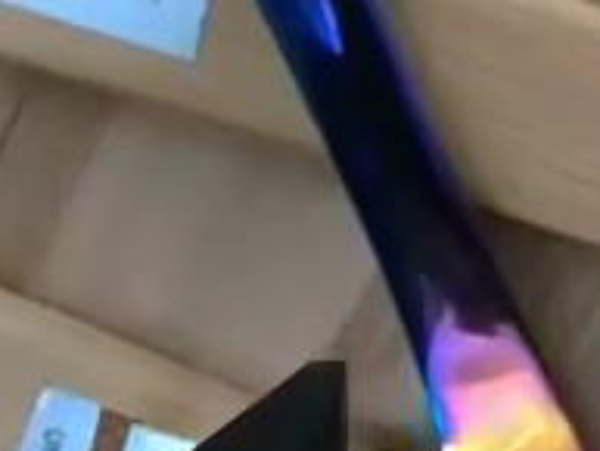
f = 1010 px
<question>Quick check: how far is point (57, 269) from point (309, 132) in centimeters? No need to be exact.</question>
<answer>3 centimetres</answer>
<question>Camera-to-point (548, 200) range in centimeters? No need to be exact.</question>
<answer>11 centimetres</answer>
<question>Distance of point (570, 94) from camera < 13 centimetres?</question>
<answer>yes</answer>
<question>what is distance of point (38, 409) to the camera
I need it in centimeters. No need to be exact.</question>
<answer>12 centimetres</answer>
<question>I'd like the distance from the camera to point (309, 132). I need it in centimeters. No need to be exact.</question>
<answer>11 centimetres</answer>
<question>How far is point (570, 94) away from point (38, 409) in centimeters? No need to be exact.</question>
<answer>7 centimetres</answer>
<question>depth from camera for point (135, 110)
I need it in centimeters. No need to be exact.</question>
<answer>11 centimetres</answer>
